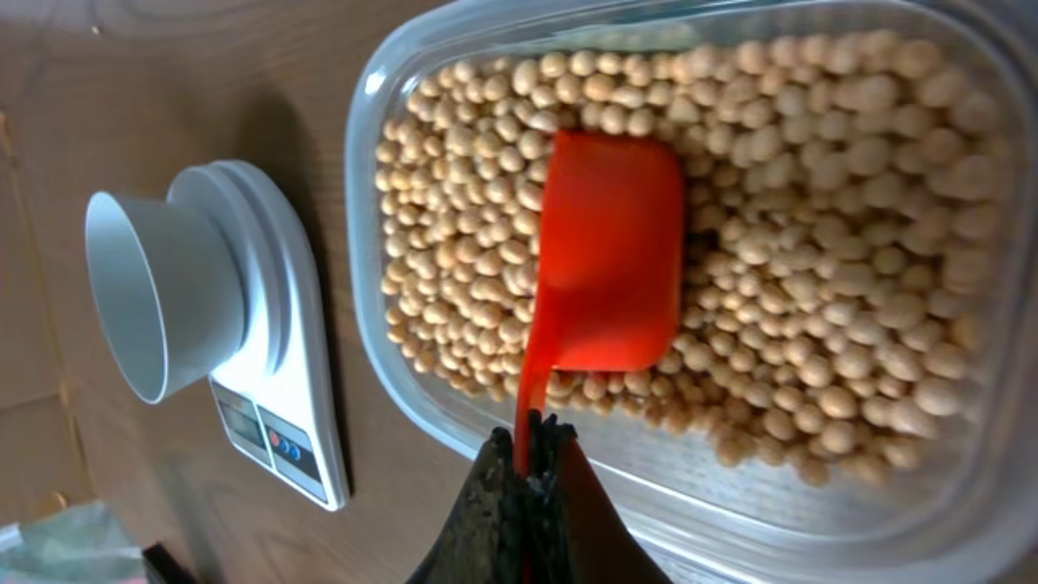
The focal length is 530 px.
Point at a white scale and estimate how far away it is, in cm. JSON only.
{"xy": [271, 382], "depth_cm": 32.9}
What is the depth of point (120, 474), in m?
0.779
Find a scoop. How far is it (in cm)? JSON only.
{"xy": [607, 307], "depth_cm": 11.3}
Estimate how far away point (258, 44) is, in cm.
30.7
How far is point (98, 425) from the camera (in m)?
0.809
